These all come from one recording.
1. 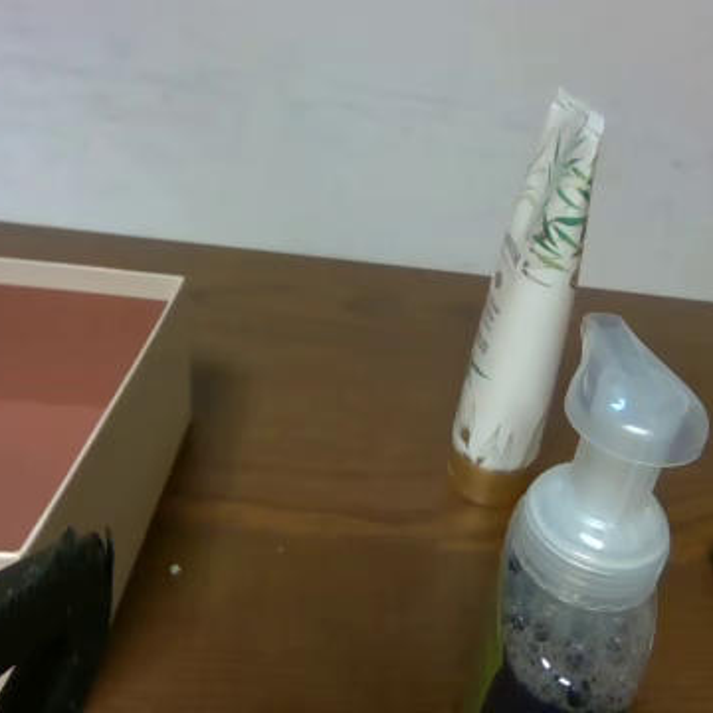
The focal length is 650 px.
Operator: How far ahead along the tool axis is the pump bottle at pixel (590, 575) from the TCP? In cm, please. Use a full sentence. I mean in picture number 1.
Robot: The forward distance from the fingertips along the approach axis to the pump bottle at pixel (590, 575) is 5.5 cm.
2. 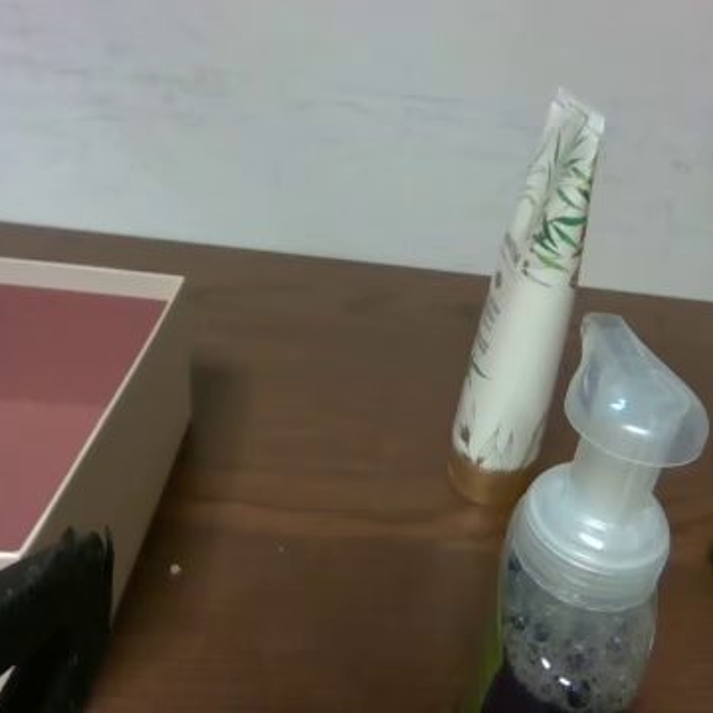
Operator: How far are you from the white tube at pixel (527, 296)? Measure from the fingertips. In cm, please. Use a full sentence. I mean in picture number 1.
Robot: The gap between the jaw tips and the white tube at pixel (527, 296) is about 20.8 cm.
